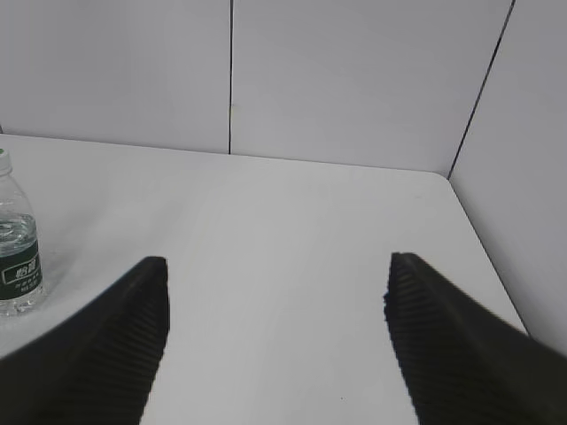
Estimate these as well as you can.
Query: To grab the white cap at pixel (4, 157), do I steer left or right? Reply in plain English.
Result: With respect to the fingers, the white cap at pixel (4, 157) is located on the left.
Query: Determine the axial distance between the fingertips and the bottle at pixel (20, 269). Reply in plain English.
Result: The axial distance from the jaws to the bottle at pixel (20, 269) is 26.2 centimetres.
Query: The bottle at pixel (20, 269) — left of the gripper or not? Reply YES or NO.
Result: YES.
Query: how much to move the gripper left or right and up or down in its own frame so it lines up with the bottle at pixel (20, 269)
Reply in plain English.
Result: The in-plane displacement from the gripper axis to the bottle at pixel (20, 269) amounts to 24.6 centimetres to the left and 16.5 centimetres down.
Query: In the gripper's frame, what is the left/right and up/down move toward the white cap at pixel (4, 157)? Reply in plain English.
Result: The sideways and vertical offset from the gripper's axis to the white cap at pixel (4, 157) is 24.4 centimetres to the left and 5.8 centimetres down.
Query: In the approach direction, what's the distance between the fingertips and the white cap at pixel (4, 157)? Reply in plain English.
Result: Along the gripper's pointing direction, the white cap at pixel (4, 157) lies ahead of the fingertips by 28.2 centimetres.
